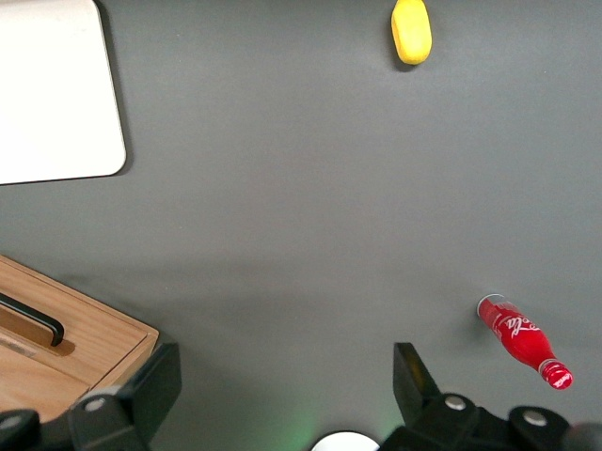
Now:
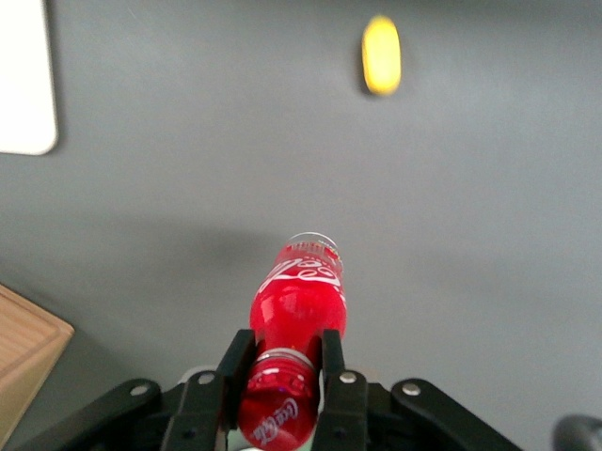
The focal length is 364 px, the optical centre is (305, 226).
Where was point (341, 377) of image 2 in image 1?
on the gripper
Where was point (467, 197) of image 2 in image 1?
[518, 150]
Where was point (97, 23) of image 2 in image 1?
[149, 51]
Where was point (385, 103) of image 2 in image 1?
[419, 72]
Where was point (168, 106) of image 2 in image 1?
[219, 112]
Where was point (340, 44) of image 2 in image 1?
[368, 25]
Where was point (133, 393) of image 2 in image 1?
on the gripper
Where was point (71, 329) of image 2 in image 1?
[156, 332]
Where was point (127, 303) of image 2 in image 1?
[204, 301]
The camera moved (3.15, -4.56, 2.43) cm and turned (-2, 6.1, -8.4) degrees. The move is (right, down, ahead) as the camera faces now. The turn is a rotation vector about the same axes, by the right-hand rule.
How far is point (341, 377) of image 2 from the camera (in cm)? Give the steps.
Same point in image 1: it moves with the camera, so can't triangulate
Depth: about 10.7 cm
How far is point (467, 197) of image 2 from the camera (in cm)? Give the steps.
Same point in image 1: (518, 150)
Lens distortion: small
With the camera's turn undone = (518, 150) rotated by (2, -6.1, 8.4) degrees = (479, 169)
Shift in y = 169 - 197 = -28 px
Pixels from centre = 169 - 226 = -57 px
Depth = (focal length * move down - pixels from centre * move ahead) / shift = (364 * (-4.56) - (-57) * 2.43) / (-28) = (-1659.84 - (-138.51)) / (-28) = -1521.33 / (-28) = 54.3 cm
